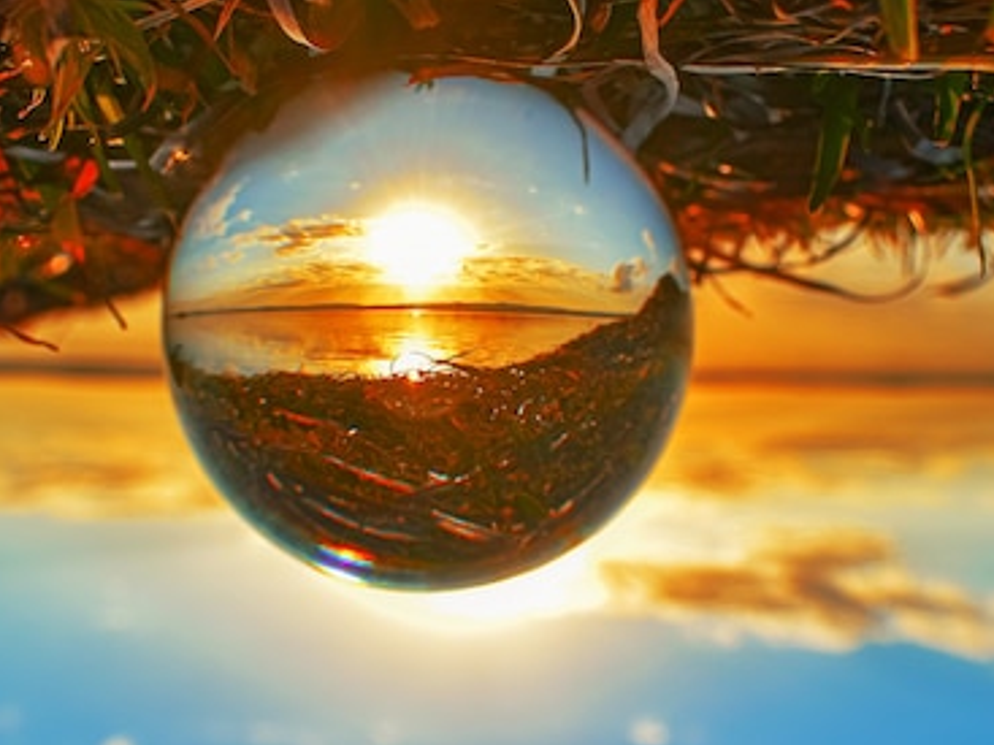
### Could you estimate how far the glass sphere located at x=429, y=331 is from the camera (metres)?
Approximately 0.276 m.

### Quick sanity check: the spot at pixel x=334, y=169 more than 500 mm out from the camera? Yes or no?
no

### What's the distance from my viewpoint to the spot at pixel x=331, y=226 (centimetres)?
Close to 27.1 cm.

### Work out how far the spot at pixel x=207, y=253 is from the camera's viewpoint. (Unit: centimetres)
The spot at pixel x=207, y=253 sits about 28.2 cm away.

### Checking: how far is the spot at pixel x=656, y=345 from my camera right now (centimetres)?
Close to 29.2 cm.

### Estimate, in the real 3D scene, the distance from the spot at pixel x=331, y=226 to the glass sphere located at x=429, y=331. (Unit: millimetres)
The distance is about 22 mm.

